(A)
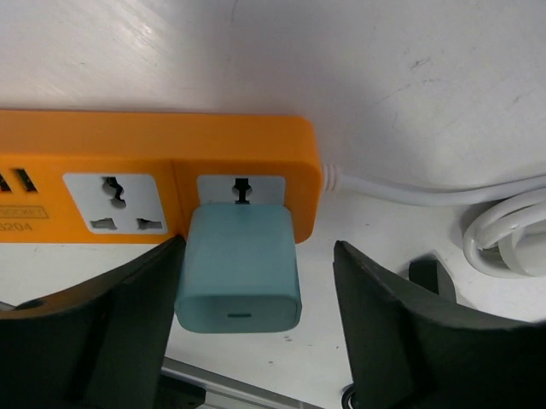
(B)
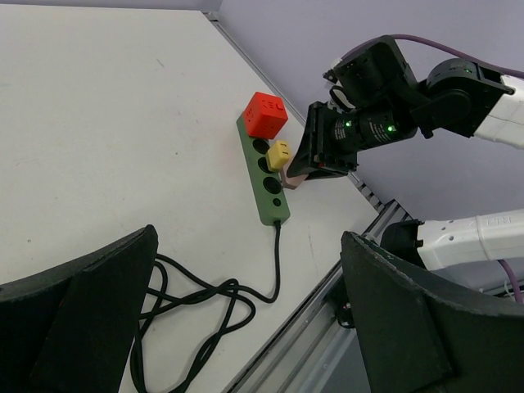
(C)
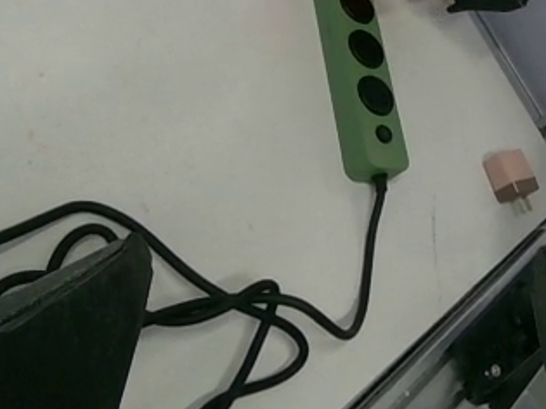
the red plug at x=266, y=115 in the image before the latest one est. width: 8.4 cm
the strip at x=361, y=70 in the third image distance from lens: 56.3 cm
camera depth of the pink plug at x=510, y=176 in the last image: 64.7 cm
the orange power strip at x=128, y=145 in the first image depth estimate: 11.9 cm
